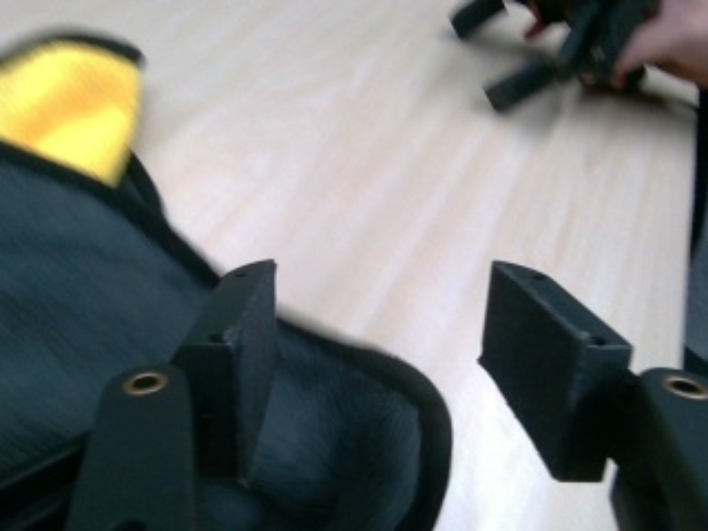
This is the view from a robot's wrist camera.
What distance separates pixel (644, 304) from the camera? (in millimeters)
251 millimeters
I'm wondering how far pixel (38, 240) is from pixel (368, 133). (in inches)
7.5 inches
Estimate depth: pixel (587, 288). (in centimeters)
25.0 centimeters
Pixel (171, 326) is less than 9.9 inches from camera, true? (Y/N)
Y
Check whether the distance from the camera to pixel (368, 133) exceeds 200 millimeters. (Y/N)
Y
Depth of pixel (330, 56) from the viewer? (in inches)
13.5 inches
